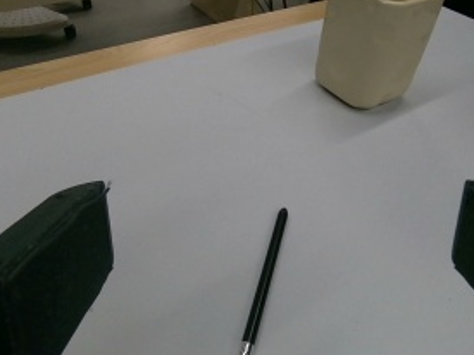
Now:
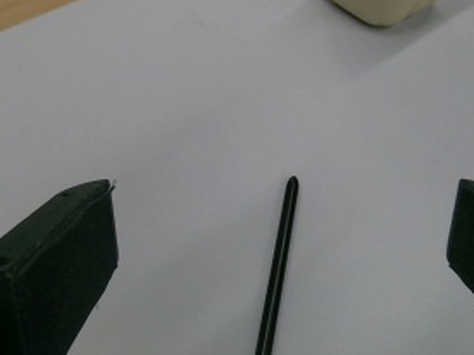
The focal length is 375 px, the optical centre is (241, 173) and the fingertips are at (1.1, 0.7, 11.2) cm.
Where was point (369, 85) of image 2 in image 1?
[349, 149]
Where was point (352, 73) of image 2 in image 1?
[336, 139]
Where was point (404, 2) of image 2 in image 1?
[377, 89]
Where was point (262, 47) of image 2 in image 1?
[265, 115]
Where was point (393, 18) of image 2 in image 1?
[370, 102]
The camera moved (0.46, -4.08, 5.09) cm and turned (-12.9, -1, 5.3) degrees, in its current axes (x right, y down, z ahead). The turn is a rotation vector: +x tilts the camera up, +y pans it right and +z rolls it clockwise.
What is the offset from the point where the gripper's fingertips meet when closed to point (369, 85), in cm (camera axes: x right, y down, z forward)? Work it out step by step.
Same point in image 1: (349, 149)
Lens distortion: small
Without the rotation = (349, 149) rotated by (12.9, 1, -5.3) degrees = (354, 50)
Disparity in y = 50 − 85 = -35 px
Pixels from centre = 50 − 173 = -123 px
Depth = (focal length × move down − pixels from centre × move ahead) / disparity = (375 × (-4.08) − (-123) × 5.09) / (-35) = (-1530 − (-626.07)) / (-35) = -903.93 / (-35) = 25.8 cm
Right of the camera = (x − centre x) × depth / focal length = (369 − 241) × 25.8 / 375 = 8.8 cm
Down from the camera = (y − centre y) × depth / focal length = (85 − 173) × 25.8 / 375 = -6.1 cm
Offset = (right, down, depth) − fingertips = (8.8, -6.1, 25.8) − (1.1, 0.7, 11.2) = (7.7, -6.8, 14.6) cm
Between the fingers? no
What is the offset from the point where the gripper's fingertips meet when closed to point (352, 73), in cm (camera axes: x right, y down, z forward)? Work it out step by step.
Same point in image 1: (336, 139)
Lens distortion: small
Without the rotation = (336, 139) rotated by (12.9, 1, -5.3) degrees = (340, 41)
Disparity in y = 41 − 73 = -32 px
Pixels from centre = 41 − 173 = -132 px
Depth = (focal length × move down − pixels from centre × move ahead) / disparity = (375 × (-4.08) − (-132) × 5.09) / (-32) = (-1530 − (-671.88)) / (-32) = -858.12 / (-32) = 26.8 cm
Right of the camera = (x − centre x) × depth / focal length = (352 − 241) × 26.8 / 375 = 7.9 cm
Down from the camera = (y − centre y) × depth / focal length = (73 − 173) × 26.8 / 375 = -7.1 cm
Offset = (right, down, depth) − fingertips = (7.9, -7.1, 26.8) − (1.1, 0.7, 11.2) = (6.8, -7.8, 15.6) cm
Between the fingers? no
